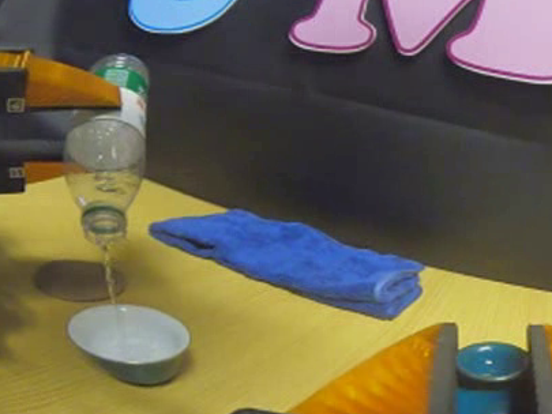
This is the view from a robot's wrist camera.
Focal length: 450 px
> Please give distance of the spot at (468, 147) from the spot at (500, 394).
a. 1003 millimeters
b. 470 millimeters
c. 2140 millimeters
b
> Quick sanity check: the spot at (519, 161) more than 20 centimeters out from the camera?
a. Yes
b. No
a
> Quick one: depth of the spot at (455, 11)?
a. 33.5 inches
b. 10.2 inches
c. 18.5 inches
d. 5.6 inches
c
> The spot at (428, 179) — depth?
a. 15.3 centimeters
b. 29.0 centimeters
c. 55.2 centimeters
c
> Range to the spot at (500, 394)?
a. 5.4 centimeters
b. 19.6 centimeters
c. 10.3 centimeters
c
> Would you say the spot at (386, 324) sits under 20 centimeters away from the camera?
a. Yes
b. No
b
